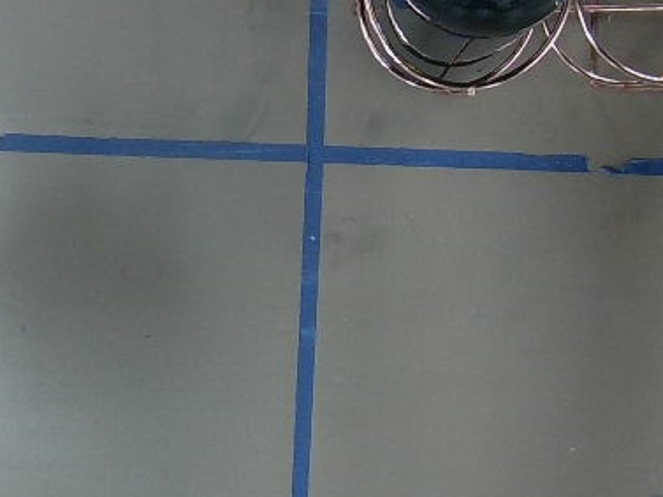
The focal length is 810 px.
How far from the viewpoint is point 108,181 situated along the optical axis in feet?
1.50

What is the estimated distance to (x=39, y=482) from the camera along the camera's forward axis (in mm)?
492

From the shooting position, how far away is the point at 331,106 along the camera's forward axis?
1.468ft

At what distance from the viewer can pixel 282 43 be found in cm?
44.1

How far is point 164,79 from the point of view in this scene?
44.6cm

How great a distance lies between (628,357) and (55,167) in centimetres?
34.5

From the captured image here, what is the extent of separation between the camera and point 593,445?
484 millimetres

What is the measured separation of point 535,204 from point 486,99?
66 mm

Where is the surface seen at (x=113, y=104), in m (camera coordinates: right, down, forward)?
(-0.121, -0.080, 0.449)

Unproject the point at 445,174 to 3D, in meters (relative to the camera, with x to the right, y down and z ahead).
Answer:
(0.064, -0.042, 0.454)

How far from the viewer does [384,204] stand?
45.8 centimetres

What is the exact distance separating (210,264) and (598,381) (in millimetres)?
236

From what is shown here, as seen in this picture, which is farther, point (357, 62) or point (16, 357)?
point (16, 357)

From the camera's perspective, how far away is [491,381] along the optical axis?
18.79 inches

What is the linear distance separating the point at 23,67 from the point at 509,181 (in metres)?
0.28

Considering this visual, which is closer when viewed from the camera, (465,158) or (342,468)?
(465,158)

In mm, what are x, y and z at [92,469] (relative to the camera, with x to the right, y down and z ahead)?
(-142, 132, 490)

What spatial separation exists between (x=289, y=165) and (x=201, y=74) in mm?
70

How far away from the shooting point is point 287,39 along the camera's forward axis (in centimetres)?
44.1

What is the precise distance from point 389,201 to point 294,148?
0.06 m

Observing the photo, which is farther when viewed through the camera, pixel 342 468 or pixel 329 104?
pixel 342 468
